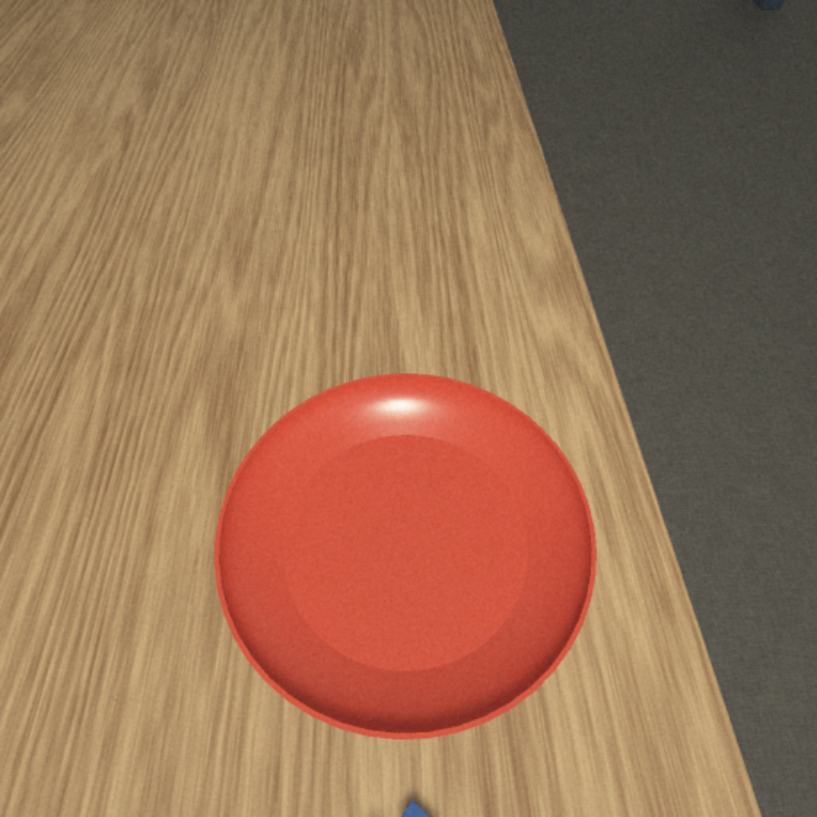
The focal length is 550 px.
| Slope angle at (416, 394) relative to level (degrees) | 44 |
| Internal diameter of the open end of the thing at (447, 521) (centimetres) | 22 |
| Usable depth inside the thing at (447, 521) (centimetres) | 3 |
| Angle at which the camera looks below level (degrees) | 56 |
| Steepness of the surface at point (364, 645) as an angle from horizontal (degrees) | 0 |
